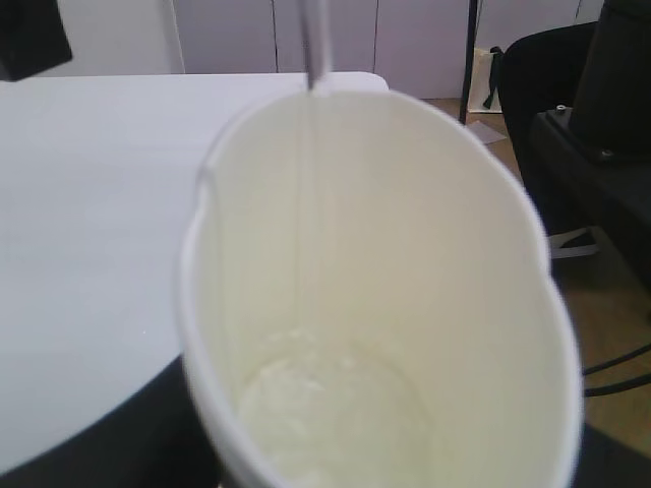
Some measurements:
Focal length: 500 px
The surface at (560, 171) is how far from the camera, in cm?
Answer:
34.7cm
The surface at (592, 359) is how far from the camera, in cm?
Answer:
111.9cm
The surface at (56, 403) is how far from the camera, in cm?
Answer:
22.5cm
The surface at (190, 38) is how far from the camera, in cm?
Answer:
191.0cm
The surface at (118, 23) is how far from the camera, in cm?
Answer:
137.0cm
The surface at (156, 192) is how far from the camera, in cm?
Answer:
35.9cm
